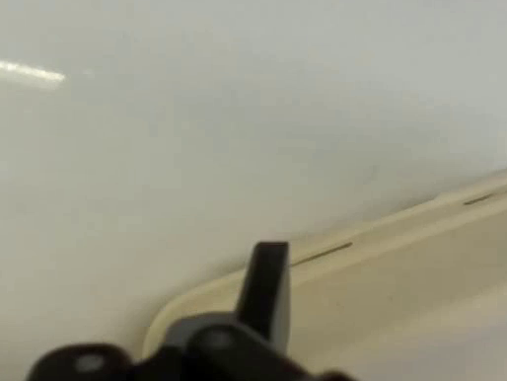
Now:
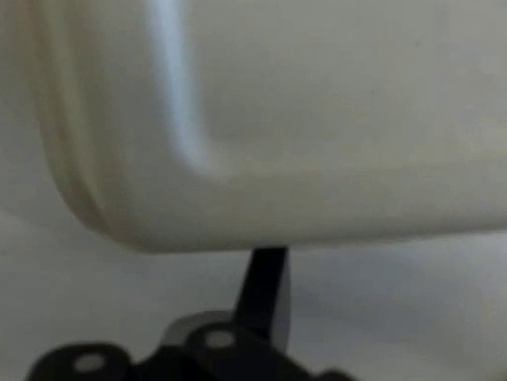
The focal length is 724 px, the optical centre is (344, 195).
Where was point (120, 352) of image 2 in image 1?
on the gripper
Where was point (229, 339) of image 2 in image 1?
on the gripper
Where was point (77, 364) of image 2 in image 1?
on the gripper
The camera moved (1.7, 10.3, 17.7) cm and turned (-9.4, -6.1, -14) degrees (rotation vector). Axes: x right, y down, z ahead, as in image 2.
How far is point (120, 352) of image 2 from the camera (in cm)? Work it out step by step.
Same point in image 1: it moves with the camera, so can't triangulate
Estimated depth ≈ 11.1 cm
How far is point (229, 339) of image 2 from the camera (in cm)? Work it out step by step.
Same point in image 1: it moves with the camera, so can't triangulate
Estimated depth ≈ 11.5 cm
